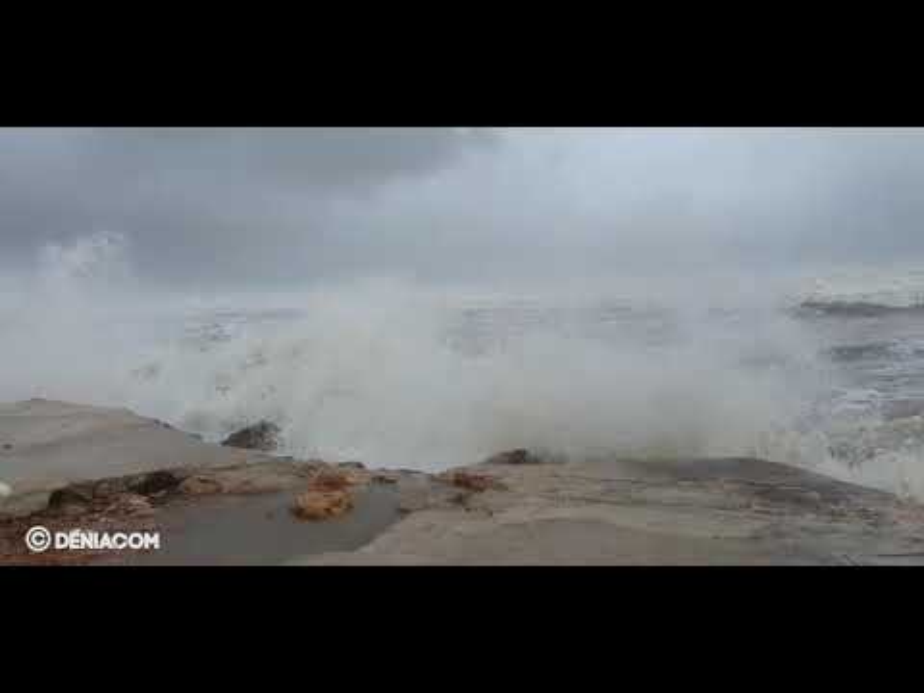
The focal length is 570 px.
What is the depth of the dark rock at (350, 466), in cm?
577.5
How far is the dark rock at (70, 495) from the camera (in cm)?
429.1
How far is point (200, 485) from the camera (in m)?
4.557
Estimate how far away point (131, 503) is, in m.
4.176
